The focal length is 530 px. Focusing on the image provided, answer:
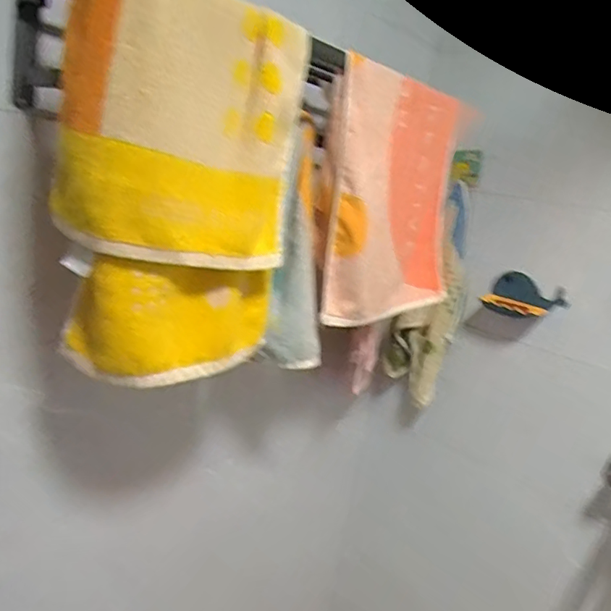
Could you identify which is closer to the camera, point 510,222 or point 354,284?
point 354,284

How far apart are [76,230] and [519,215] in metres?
0.874

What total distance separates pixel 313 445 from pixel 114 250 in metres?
0.796

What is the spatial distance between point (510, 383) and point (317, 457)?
459mm

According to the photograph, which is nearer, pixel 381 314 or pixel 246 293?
pixel 246 293

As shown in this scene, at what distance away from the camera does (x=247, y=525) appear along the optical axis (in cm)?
116.9

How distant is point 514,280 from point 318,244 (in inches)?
20.57

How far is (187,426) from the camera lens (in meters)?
0.985

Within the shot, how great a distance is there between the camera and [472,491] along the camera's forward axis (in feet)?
3.895

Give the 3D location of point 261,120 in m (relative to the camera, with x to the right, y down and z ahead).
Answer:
(-0.051, -0.214, 0.610)

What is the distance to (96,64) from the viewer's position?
510mm

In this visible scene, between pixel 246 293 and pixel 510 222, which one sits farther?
pixel 510 222

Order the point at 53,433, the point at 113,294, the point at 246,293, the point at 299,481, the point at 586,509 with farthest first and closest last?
the point at 299,481
the point at 586,509
the point at 53,433
the point at 246,293
the point at 113,294

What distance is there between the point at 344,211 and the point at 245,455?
597 millimetres

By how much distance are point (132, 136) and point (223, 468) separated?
0.787m

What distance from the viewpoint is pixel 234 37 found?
0.562 m

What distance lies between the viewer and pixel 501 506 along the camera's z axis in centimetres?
115.7

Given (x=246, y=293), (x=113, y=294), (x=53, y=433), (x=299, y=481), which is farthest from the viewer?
(x=299, y=481)

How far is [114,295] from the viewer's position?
567 mm

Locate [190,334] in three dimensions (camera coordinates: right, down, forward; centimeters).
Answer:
(-14.3, 3.5, 65.2)

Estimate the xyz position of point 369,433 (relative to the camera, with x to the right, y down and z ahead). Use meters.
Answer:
(0.155, 0.308, 1.274)

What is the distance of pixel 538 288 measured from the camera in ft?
3.531

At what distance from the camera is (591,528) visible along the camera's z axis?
1036mm
